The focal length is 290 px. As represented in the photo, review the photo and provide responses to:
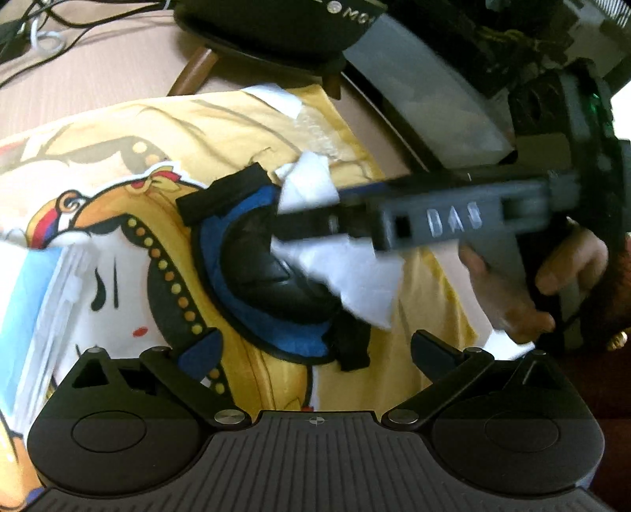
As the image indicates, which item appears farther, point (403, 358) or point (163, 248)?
point (403, 358)

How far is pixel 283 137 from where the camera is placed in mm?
245

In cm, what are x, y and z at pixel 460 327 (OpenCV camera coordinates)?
(13.8, 6.5, 25.4)

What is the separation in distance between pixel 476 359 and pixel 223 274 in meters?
0.13

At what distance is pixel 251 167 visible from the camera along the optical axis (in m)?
0.19

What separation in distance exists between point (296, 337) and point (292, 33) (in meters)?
0.22

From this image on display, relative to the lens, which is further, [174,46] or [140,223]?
[174,46]

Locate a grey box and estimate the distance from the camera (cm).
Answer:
(426, 91), 28.5 cm

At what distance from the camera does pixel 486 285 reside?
0.518ft

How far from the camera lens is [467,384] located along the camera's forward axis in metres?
0.07

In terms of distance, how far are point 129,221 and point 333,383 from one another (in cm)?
15.8

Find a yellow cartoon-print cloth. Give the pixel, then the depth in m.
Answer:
(237, 130), 0.221 m

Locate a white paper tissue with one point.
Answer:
(355, 272)

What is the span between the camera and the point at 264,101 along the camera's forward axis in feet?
0.82

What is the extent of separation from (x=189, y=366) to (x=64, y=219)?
0.12 meters

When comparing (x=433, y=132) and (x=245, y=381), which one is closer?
(x=245, y=381)

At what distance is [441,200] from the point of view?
0.311 ft

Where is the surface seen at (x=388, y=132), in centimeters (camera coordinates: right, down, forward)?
(9.6, -16.9, 35.8)

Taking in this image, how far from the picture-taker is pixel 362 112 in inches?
13.71

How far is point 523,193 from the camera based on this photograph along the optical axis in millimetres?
95
